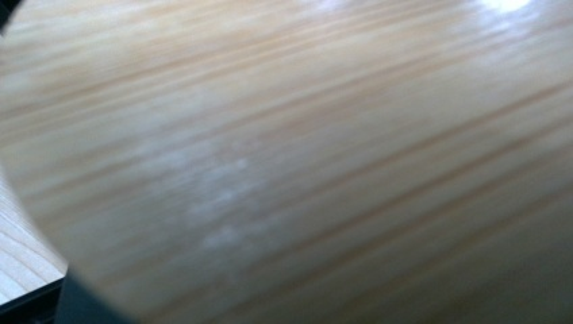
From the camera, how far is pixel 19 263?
0.614 feet
